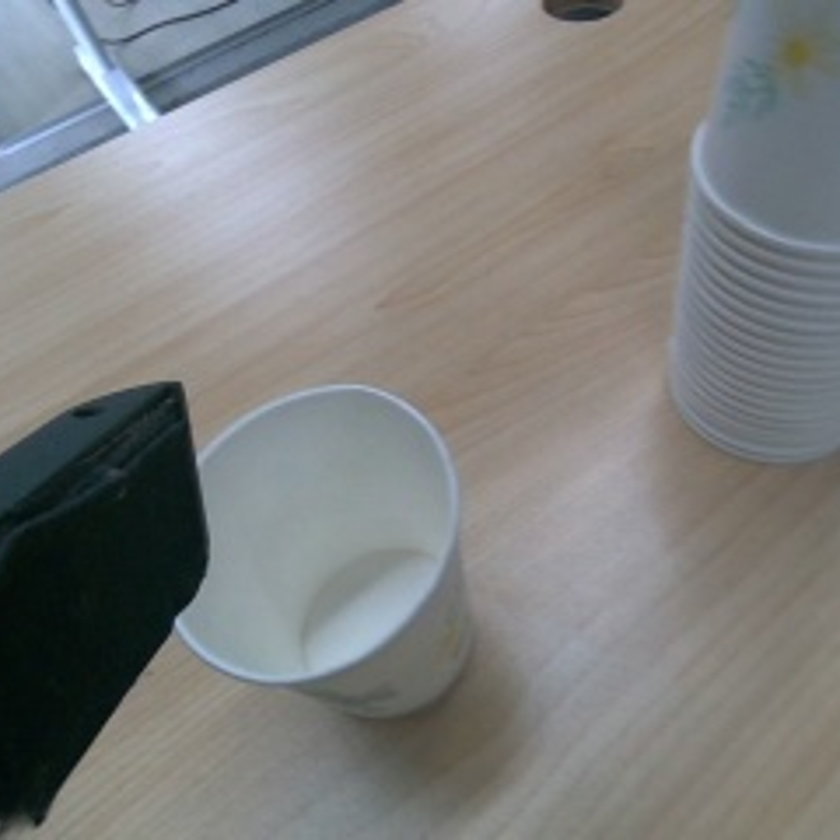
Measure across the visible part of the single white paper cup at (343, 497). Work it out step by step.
Real size ≈ 7.5 cm
Endpoints: (315, 695), (360, 387)
Apparent size = √((360 − 315)² + (695 − 387)²) = 311 px
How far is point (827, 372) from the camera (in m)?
0.221
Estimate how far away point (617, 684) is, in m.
0.226
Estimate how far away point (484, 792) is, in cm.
21.2
